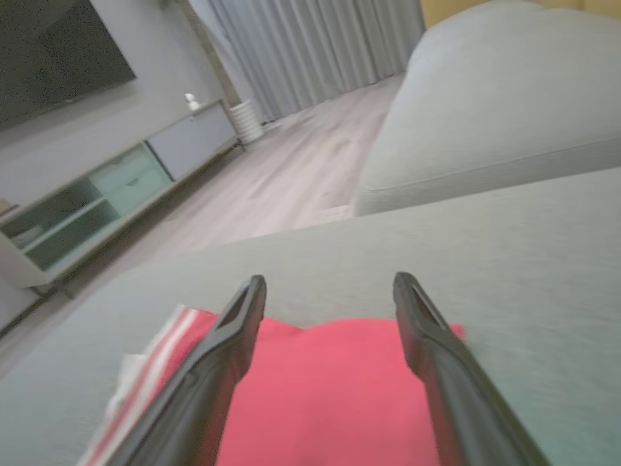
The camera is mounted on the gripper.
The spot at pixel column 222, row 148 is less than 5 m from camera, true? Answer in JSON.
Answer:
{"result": true}
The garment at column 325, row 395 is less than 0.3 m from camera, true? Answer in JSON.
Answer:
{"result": true}
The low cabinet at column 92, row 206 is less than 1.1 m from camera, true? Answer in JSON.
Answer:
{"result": false}
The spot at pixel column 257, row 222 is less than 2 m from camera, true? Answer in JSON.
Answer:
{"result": true}
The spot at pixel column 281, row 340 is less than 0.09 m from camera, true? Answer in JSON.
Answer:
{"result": false}
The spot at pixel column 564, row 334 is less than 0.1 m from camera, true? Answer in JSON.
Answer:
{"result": false}
